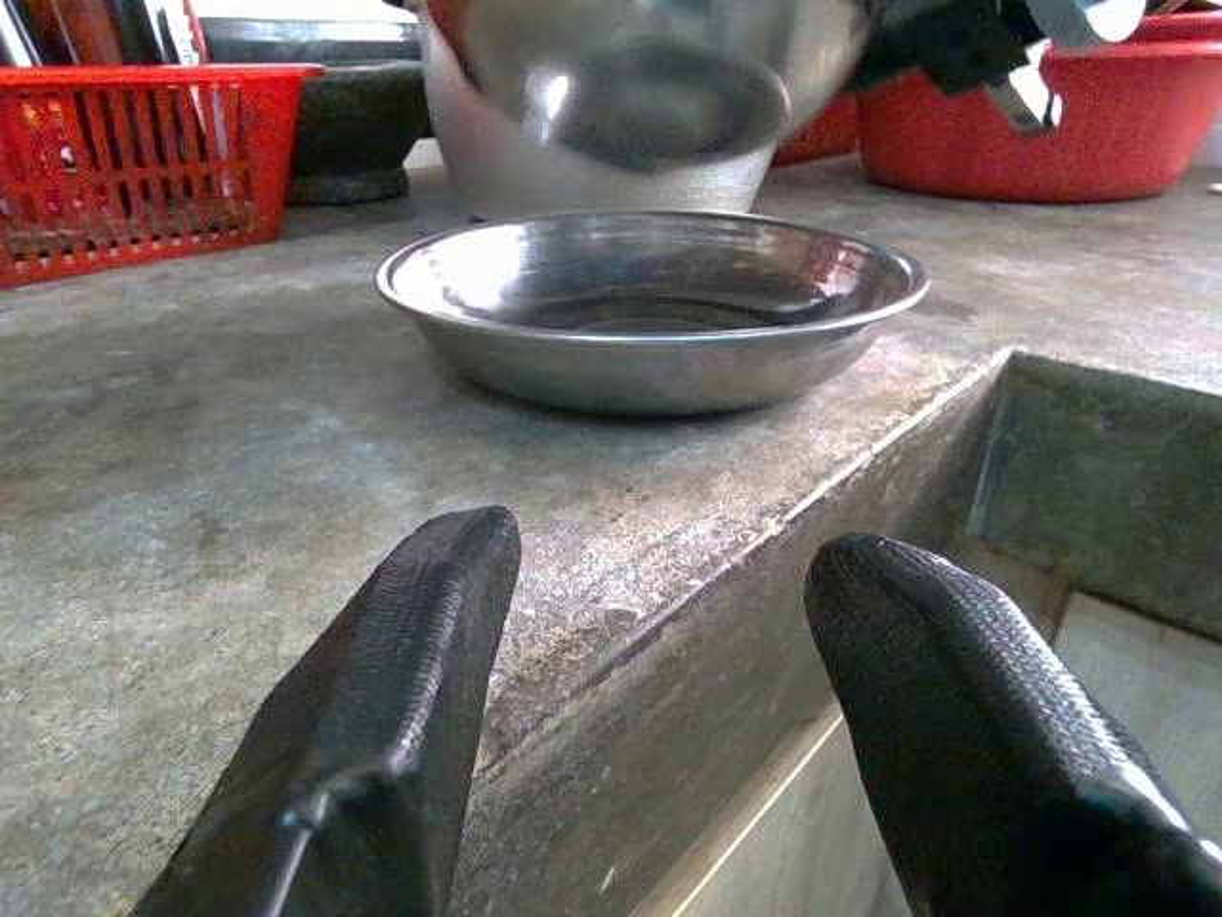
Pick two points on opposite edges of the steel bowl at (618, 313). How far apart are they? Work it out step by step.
True span ≈ 12.3 cm
Edge pixels: (409, 313), (896, 313)
Apparent span = 896 - 409 = 487 px
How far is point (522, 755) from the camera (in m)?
0.118
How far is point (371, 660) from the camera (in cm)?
6.6
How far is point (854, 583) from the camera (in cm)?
9.1
